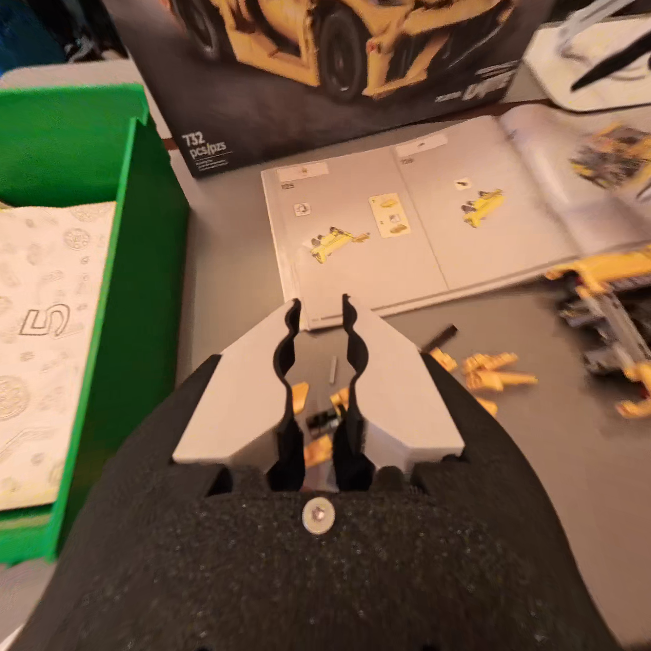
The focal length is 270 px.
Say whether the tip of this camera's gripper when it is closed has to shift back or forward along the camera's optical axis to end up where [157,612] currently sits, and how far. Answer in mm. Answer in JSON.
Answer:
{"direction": "back", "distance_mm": 113}

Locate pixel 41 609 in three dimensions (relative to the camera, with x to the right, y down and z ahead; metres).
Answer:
(-0.044, 0.044, 0.043)

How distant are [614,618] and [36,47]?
2.22 meters

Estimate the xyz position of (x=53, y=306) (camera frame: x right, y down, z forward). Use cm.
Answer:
(-21.5, -1.5, 21.5)

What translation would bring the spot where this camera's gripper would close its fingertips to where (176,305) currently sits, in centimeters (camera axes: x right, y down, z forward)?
(-12.8, -0.3, 8.1)

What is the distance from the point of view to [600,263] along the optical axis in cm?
21.0

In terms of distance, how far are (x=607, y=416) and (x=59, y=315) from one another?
0.44 m

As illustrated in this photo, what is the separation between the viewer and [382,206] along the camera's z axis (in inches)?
11.05

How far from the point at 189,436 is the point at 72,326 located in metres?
0.22

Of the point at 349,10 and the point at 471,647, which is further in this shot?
the point at 349,10

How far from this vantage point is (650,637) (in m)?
0.17

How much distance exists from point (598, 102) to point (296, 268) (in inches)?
16.96

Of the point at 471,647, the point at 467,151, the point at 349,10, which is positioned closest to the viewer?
the point at 471,647

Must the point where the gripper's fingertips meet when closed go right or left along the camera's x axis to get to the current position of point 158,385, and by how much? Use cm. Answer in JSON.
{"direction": "left", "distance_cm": 11.8}

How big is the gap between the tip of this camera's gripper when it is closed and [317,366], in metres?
0.09

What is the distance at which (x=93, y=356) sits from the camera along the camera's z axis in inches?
5.06

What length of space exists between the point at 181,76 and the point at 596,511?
1.480 ft

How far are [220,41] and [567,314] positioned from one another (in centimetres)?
35.0

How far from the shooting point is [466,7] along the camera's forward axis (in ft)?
0.79

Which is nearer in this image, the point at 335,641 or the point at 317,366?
the point at 335,641

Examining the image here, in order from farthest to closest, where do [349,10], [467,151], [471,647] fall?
[467,151] → [349,10] → [471,647]

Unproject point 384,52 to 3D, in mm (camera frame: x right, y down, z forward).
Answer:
(53, -248, 248)

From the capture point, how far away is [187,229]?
10.83 inches

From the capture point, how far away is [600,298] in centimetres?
20.6

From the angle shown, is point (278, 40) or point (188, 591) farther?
point (278, 40)

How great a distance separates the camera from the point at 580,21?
0.33 metres

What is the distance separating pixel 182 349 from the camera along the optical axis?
234 millimetres
